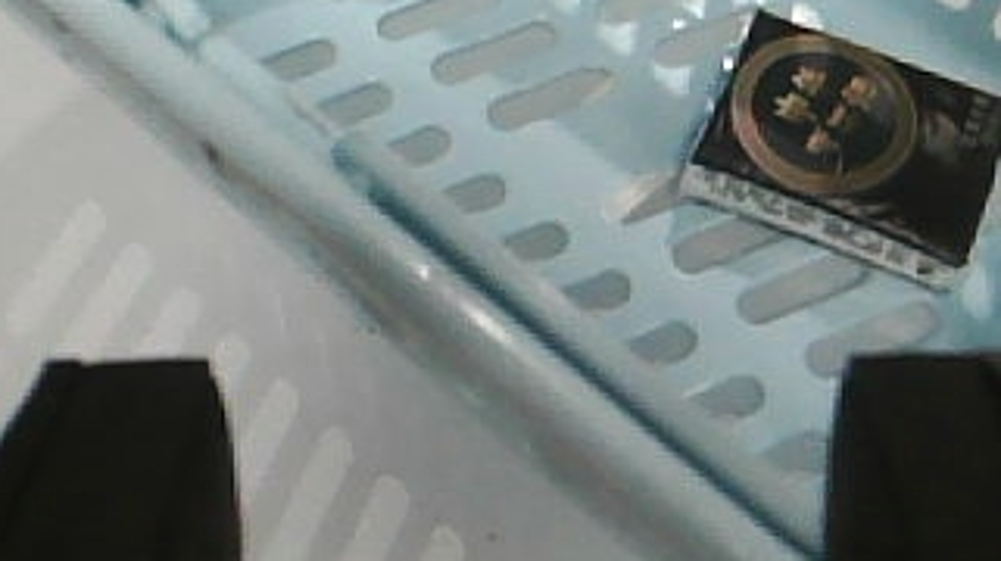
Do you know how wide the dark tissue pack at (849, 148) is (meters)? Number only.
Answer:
0.071
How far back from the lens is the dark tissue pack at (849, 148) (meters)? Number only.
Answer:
0.397
